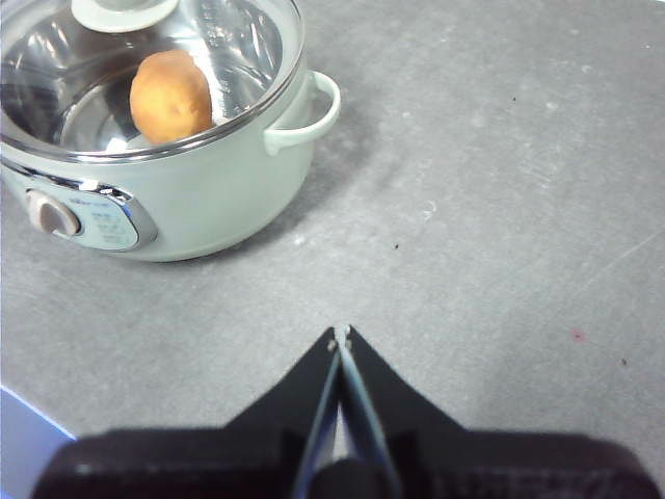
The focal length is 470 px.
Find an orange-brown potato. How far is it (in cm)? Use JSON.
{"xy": [169, 94], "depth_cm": 35.6}
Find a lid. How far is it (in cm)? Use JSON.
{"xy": [68, 72], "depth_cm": 38.4}
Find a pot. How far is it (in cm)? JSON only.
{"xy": [118, 194], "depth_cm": 29.5}
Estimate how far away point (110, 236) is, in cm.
32.3
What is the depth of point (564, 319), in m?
0.379
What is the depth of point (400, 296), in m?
0.388
